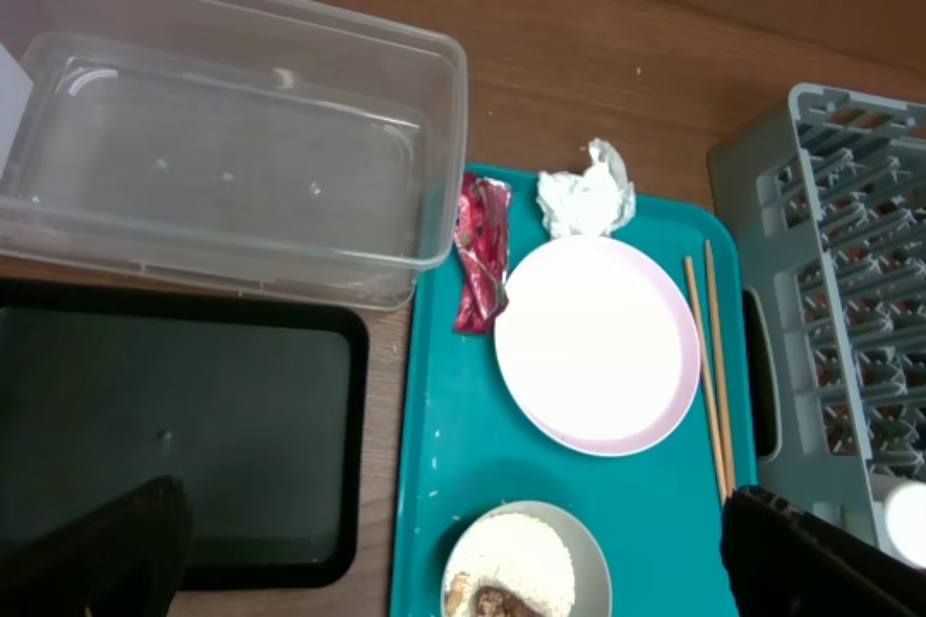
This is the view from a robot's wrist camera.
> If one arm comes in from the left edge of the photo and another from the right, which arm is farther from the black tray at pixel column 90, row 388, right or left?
Right
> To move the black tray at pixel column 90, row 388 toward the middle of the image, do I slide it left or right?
Right
